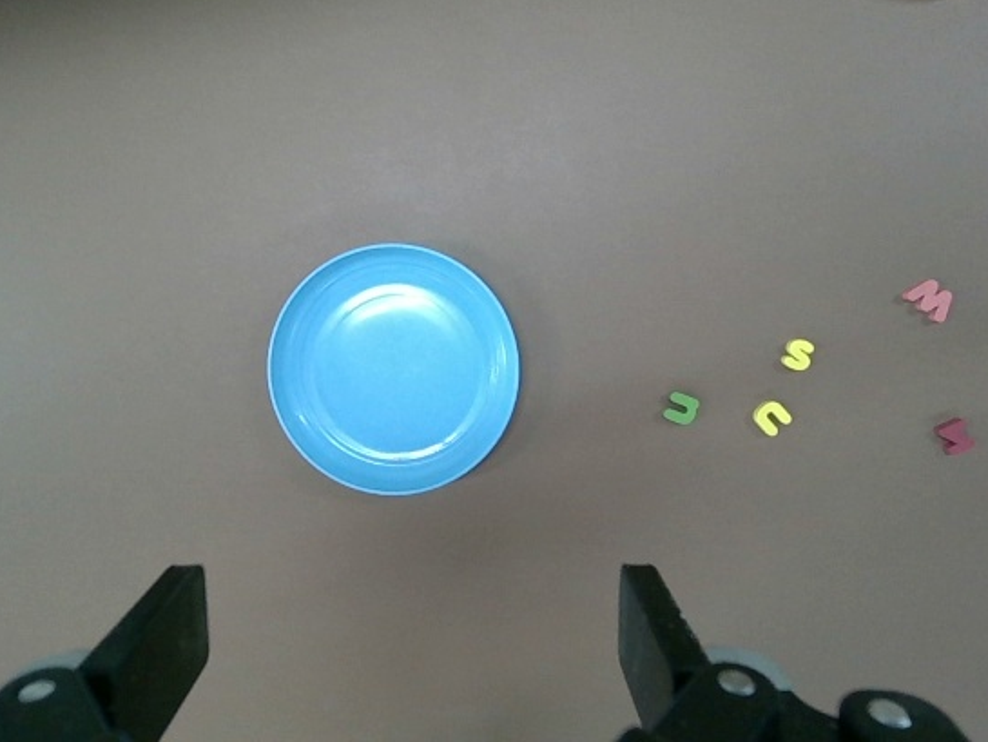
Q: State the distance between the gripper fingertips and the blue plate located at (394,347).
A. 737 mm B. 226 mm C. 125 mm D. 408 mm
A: D.
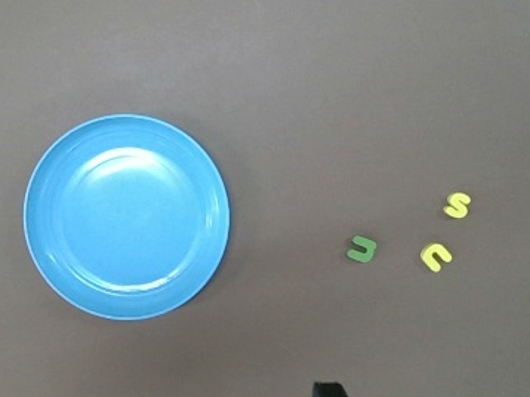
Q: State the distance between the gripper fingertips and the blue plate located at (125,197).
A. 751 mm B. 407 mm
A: B.
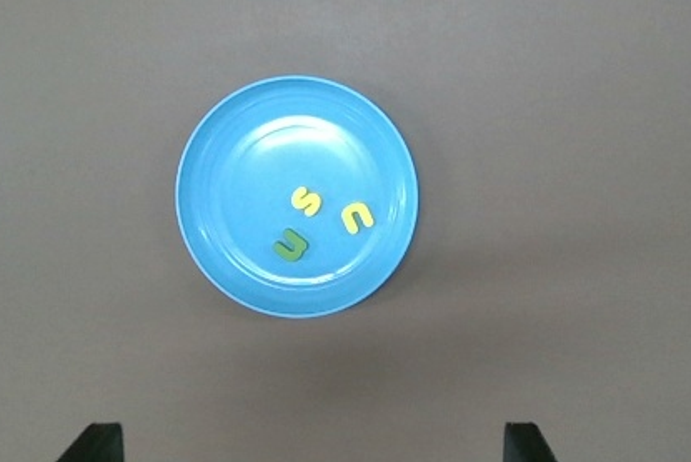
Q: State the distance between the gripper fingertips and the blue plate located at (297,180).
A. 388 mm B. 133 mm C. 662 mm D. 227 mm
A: A.
